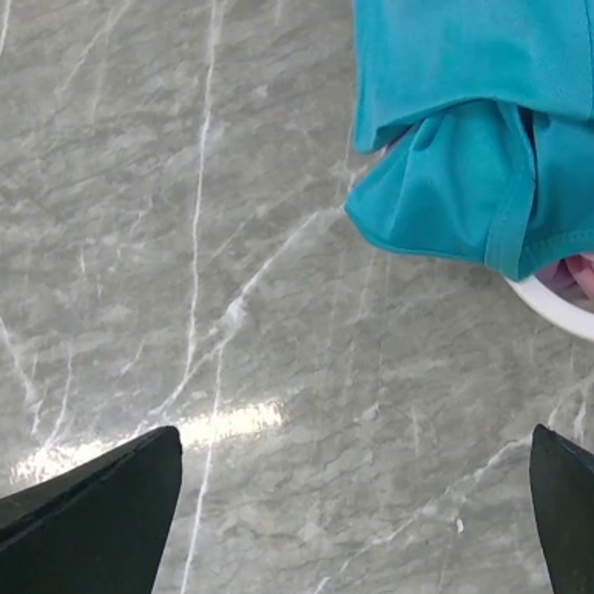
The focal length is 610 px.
[INFO] lateral gap to the teal cloth located at <551, 124>: 2.8 inches right
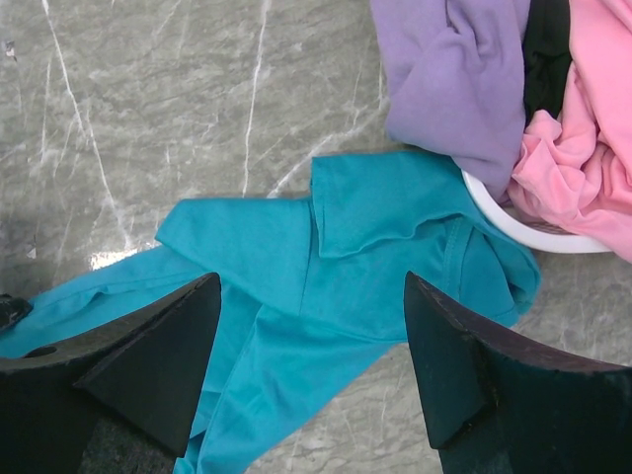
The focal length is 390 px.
[INFO] lateral gap to the white basket located at <545, 237>: 6.1 inches right
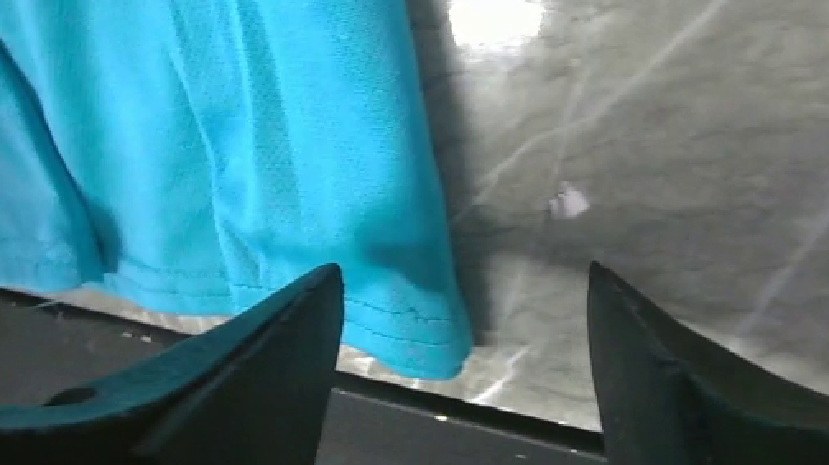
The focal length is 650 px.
[INFO] lateral gap to the cloth located at <185, 112>: 3.0 inches left
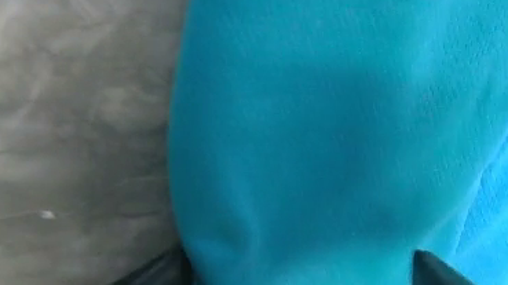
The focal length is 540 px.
[INFO] lateral gap to the teal cloth located at <490, 66>: 2.1 inches right
